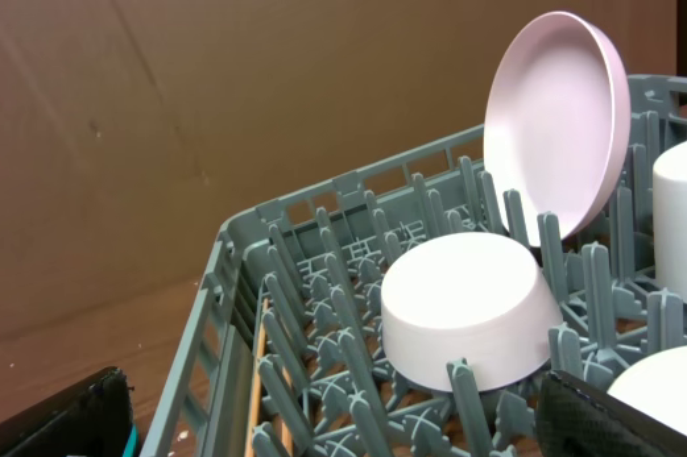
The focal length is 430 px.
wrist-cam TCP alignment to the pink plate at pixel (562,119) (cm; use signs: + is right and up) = [+19, +1]
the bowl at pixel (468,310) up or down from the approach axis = down
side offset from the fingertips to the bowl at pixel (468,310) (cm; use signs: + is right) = +8
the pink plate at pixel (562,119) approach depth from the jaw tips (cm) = 29
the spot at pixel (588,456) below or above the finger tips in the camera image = below
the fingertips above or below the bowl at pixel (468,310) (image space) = below
